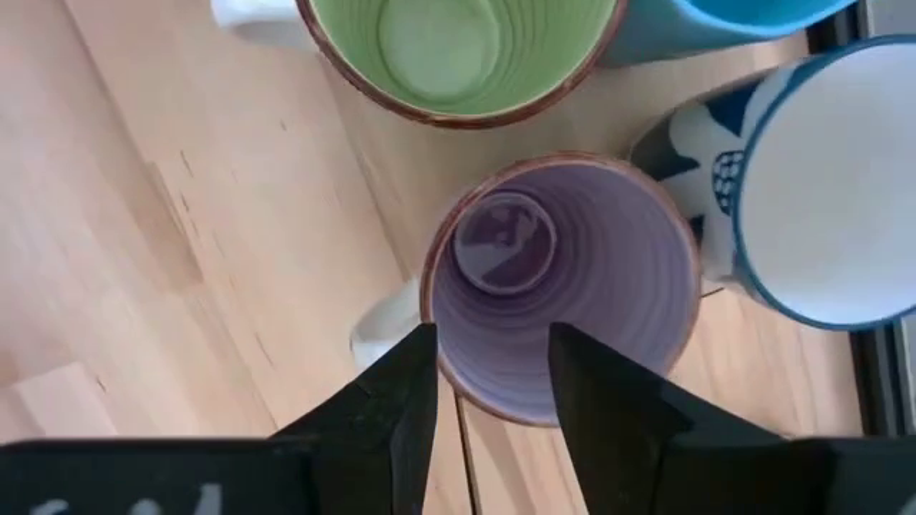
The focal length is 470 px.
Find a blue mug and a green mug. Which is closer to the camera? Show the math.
Blue mug: at (777, 158), depth ≈ 13.1 cm
Green mug: at (463, 63), depth ≈ 22.4 cm
Compare the depths: 13.1 < 22.4
Closer: blue mug
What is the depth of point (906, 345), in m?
0.309
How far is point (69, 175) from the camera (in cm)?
25.4
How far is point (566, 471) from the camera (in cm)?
32.8
